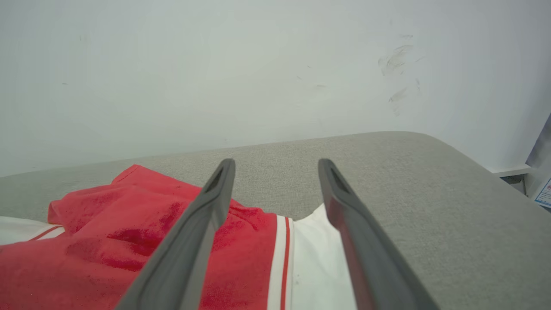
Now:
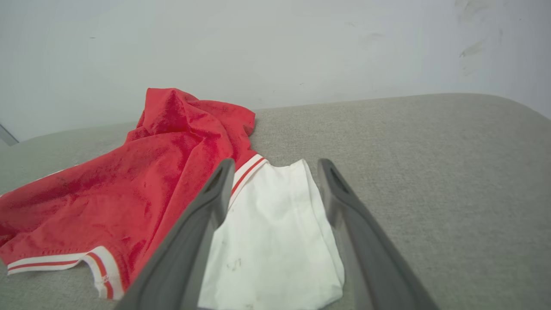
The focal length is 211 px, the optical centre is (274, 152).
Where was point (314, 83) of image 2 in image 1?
[273, 124]
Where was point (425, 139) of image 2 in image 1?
[353, 169]
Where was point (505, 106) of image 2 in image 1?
[420, 140]
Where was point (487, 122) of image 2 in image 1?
[403, 153]
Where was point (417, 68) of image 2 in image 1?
[356, 111]
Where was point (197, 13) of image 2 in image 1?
[167, 66]
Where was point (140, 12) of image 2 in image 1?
[113, 64]
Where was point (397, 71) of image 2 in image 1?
[340, 114]
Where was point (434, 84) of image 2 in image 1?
[372, 123]
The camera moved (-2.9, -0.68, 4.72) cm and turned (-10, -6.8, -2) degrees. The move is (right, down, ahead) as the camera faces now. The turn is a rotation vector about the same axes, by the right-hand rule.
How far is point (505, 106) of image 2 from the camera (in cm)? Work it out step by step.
In image 1: (420, 140)
Lens distortion: too large to triangulate
Depth: about 30.9 cm
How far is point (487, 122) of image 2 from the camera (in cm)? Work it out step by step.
In image 1: (403, 153)
Lens distortion: too large to triangulate
Depth: about 27.2 cm
